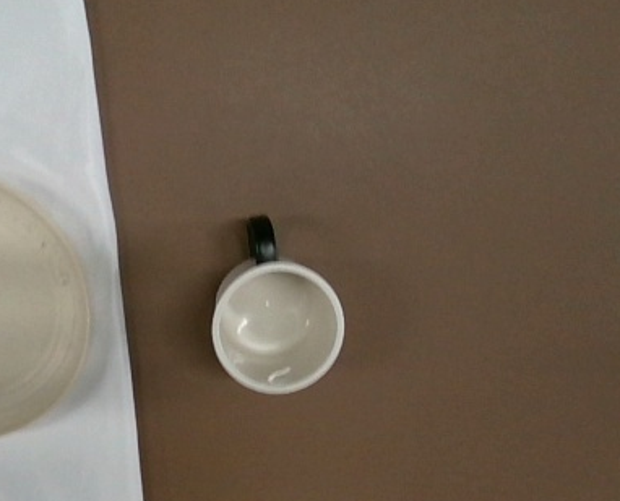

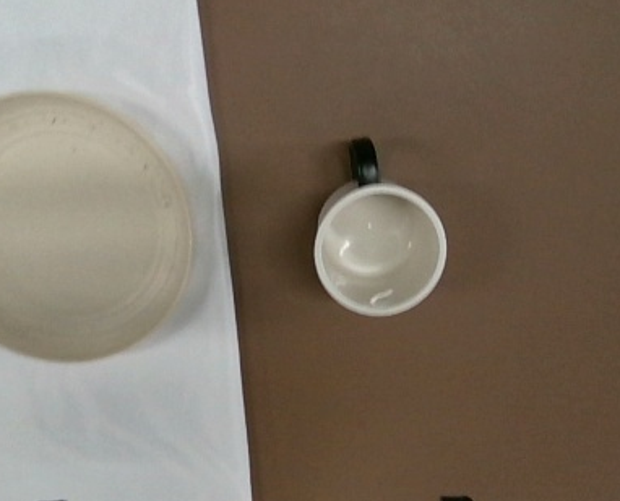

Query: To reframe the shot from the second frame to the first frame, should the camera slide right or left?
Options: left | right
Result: right
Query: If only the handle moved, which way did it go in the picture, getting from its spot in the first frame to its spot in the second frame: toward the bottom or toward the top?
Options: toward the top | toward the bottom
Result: toward the top
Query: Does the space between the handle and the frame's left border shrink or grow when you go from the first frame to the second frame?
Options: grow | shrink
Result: grow
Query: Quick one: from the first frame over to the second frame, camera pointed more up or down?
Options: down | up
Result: down
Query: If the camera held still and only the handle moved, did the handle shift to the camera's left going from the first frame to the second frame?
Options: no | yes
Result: no
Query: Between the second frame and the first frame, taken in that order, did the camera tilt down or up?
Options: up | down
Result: up
